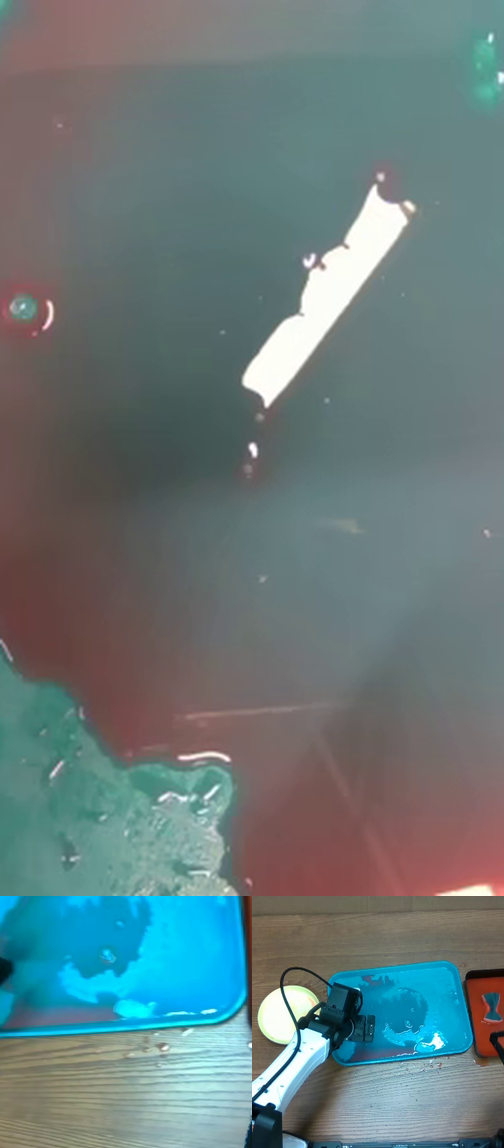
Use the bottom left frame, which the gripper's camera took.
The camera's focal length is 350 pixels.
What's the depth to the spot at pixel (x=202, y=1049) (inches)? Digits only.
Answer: 17.7
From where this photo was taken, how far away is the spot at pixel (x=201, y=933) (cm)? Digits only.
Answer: 46.7
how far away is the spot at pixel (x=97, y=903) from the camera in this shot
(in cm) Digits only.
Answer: 52.2
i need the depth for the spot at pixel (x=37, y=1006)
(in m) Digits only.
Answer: 0.533
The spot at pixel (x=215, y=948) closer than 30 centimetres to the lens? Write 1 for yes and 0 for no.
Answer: 0
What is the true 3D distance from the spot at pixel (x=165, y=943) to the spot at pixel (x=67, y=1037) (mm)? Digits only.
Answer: 191
